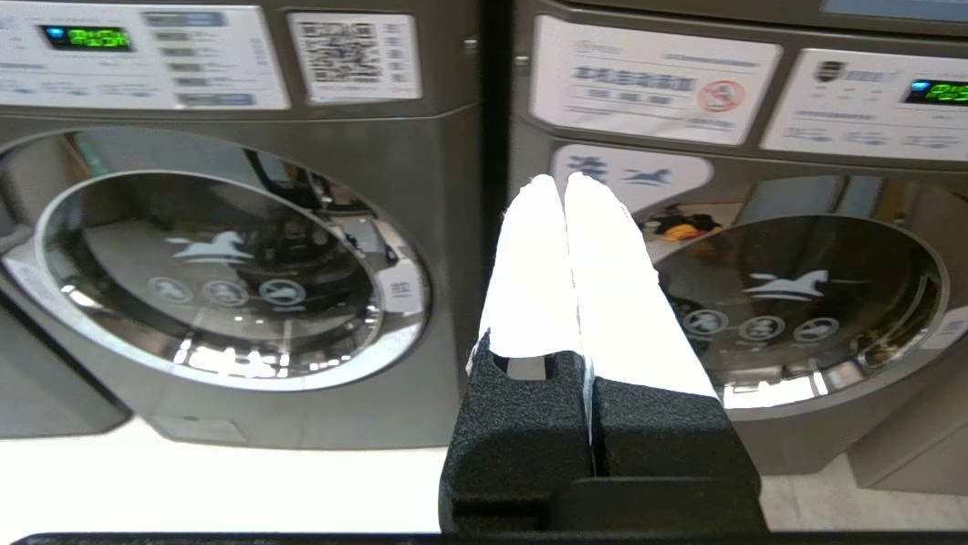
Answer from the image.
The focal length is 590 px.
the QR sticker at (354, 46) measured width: 102 mm.
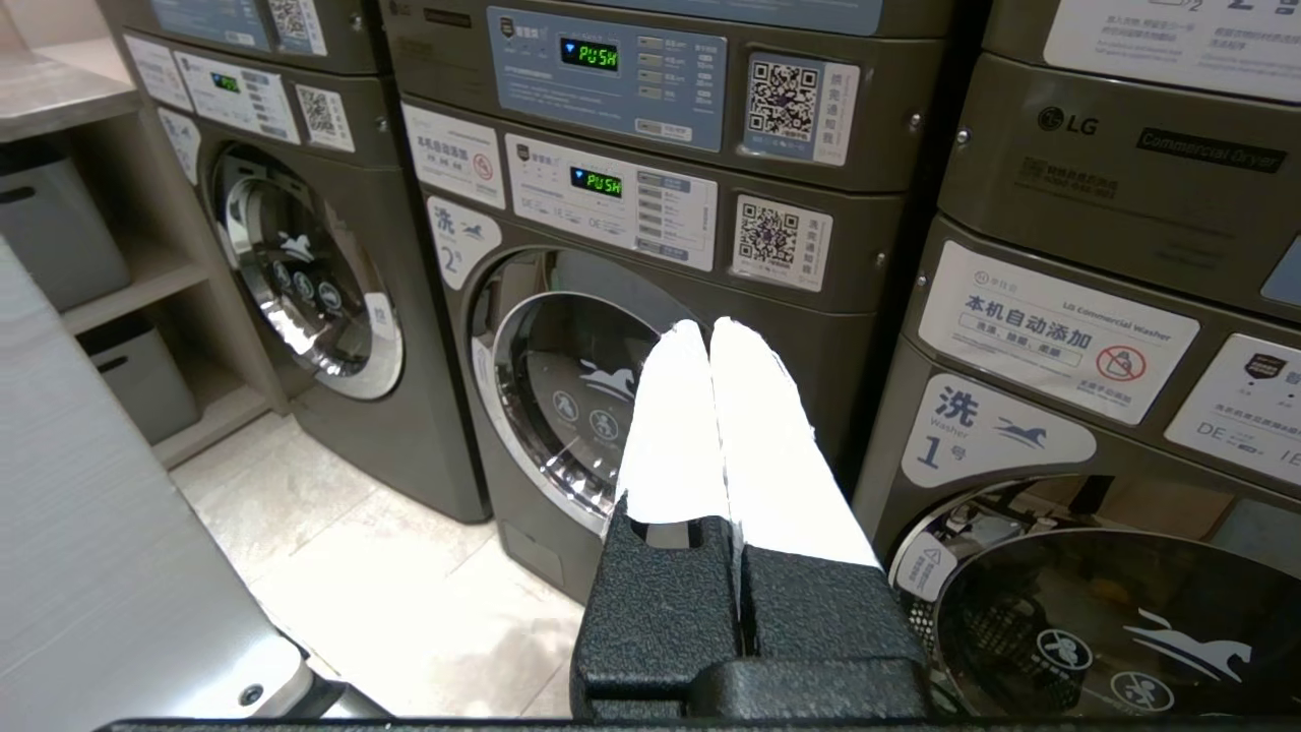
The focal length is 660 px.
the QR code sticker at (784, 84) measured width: 62 mm.
